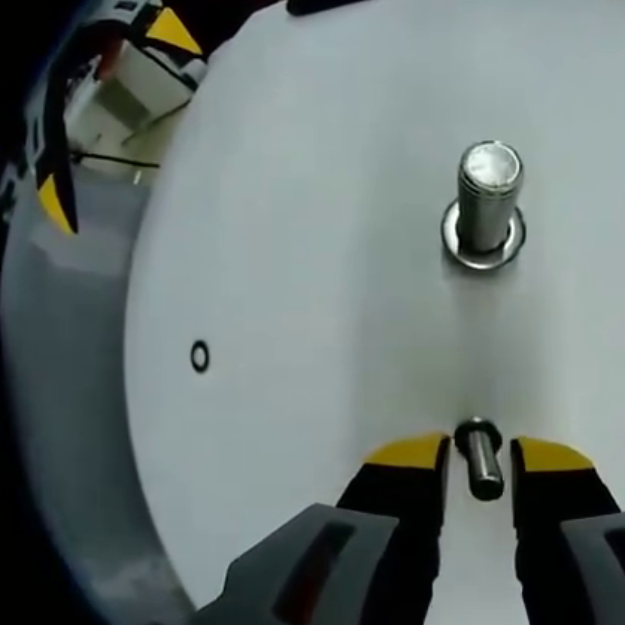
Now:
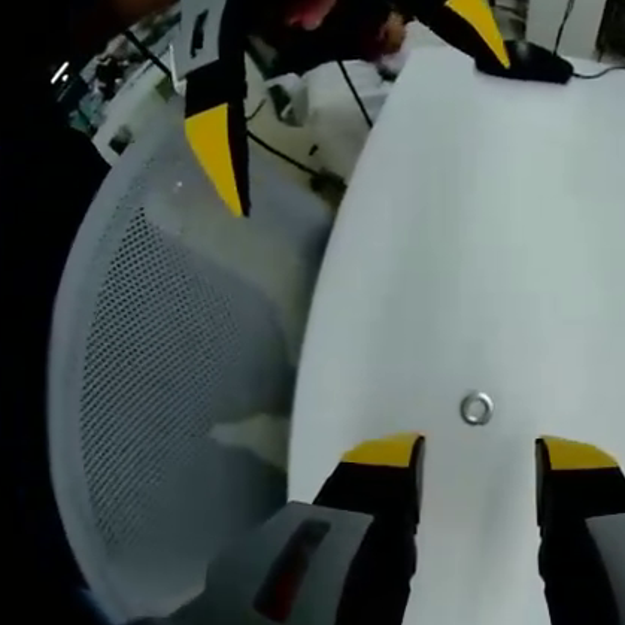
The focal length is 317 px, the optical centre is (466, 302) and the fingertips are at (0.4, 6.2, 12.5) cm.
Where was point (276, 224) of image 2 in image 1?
[105, 218]
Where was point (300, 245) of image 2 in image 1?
[123, 227]
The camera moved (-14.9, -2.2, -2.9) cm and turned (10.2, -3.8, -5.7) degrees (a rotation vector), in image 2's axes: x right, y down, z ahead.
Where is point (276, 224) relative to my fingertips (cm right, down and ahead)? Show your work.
Same point in image 1: (105, 218)
Lens distortion: too large to triangulate
Estimated depth ≈ 18.8 cm
Right of the camera ≈ -13.2 cm
Down from the camera ≈ -5.4 cm
Offset = (right, down, depth) - fingertips = (-13.2, -5.4, 18.8) - (0.4, 6.2, 12.5) = (-13.6, -11.6, 6.3) cm
Between the fingers? no
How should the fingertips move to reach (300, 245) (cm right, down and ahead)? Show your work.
Same point in image 1: (123, 227)
Lens distortion: too large to triangulate
Estimated depth ≈ 20.8 cm
Right of the camera ≈ -12.2 cm
Down from the camera ≈ -4.2 cm
Offset = (right, down, depth) - fingertips = (-12.2, -4.2, 20.8) - (0.4, 6.2, 12.5) = (-12.6, -10.4, 8.3) cm
Between the fingers? no
